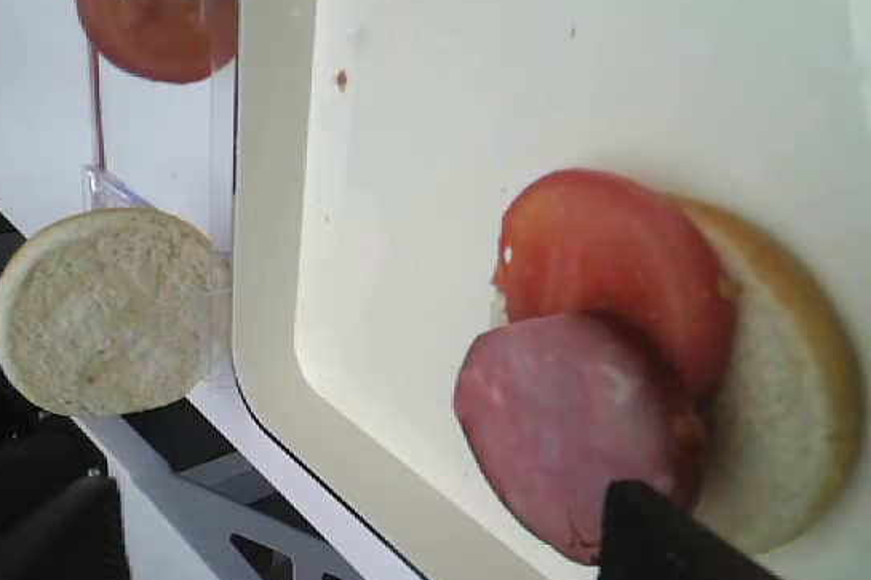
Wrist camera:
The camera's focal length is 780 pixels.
Input: Would the centre of the photo get closer to the meat patty if the meat patty were nudged slightly leftward?
Output: yes
Input: If the image were flipped top to bottom before planning, on which side, right or left, would the meat patty appear?
Output: right
